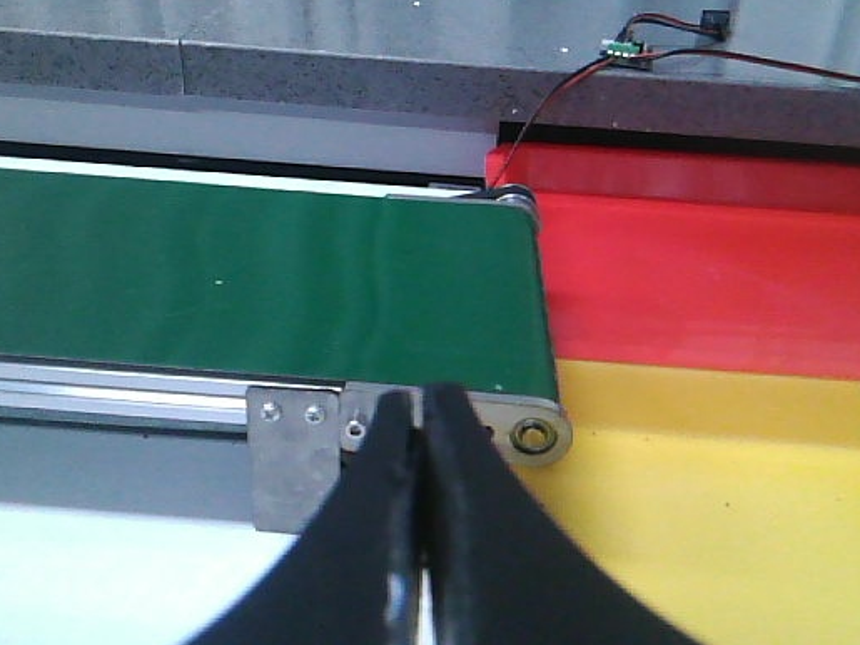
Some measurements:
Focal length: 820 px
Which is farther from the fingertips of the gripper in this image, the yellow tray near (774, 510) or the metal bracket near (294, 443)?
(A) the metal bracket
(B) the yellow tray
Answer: B
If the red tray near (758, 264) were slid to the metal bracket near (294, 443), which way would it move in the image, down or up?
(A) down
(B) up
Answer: A
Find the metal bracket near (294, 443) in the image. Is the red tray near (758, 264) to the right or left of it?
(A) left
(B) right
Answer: B
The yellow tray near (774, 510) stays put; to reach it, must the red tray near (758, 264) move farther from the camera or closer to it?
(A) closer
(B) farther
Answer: A
